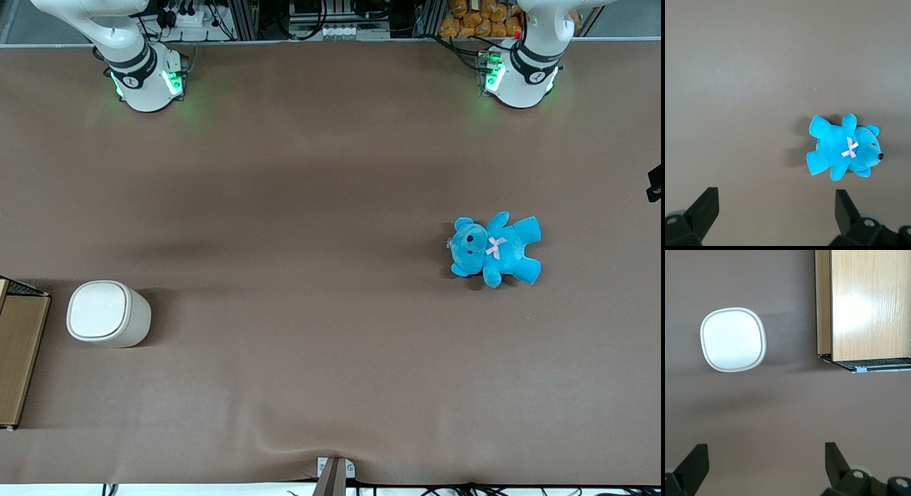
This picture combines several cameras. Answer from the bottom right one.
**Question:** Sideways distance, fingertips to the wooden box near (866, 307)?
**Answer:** 0.17m to the right

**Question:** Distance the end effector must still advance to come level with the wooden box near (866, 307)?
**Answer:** About 0.24m

